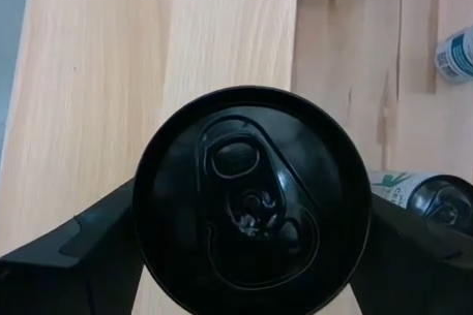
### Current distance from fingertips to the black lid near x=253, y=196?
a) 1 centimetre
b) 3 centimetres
b)

